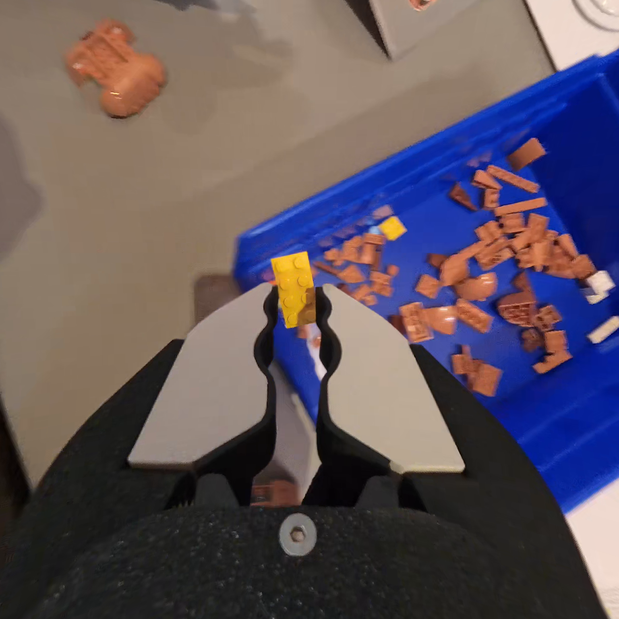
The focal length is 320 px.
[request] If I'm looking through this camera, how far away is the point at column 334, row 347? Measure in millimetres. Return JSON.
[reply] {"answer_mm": 95}
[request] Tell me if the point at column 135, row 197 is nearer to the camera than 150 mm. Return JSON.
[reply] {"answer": false}
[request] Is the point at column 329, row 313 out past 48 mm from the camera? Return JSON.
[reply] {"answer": true}
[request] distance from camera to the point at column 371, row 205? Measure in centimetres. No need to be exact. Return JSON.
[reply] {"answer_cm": 23}
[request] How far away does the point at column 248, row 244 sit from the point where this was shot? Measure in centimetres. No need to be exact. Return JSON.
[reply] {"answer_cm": 18}
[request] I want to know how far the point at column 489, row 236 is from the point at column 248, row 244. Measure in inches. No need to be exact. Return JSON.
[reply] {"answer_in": 9}
